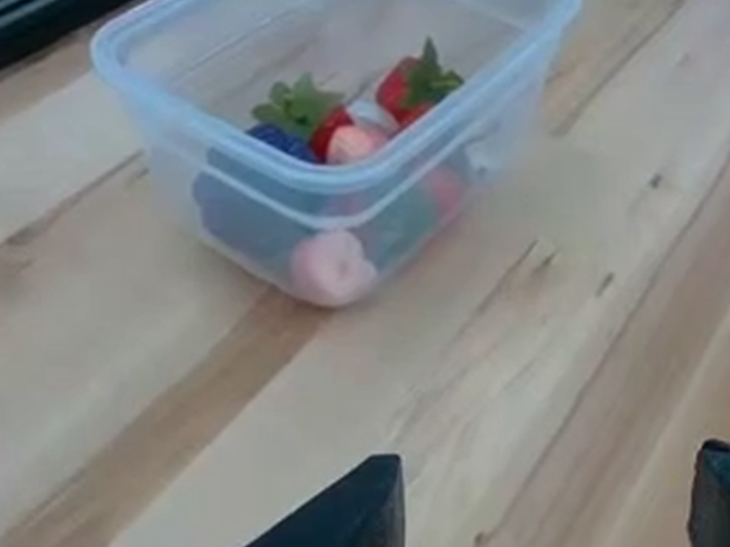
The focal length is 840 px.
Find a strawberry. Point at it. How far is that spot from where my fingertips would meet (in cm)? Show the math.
Where the fingertips would meet: pixel (542, 488), depth ≈ 11.0 cm
Strawberry: pixel (419, 83), depth ≈ 38.8 cm
Ahead = object depth - fingertip depth = 38.8 - 11.0 = 27.8 cm
Right of the fingertips ≈ -3.1 cm
Down from the fingertips ≈ -13.9 cm
Total distance = sqrt(ahead^2 + right^2 + down^2) = sqrt(27.8^2 + (-3.1)^2 + (-13.9)^2) = 31.2 cm
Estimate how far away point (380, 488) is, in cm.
9.4
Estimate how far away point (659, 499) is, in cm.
28.9
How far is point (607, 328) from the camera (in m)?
0.34
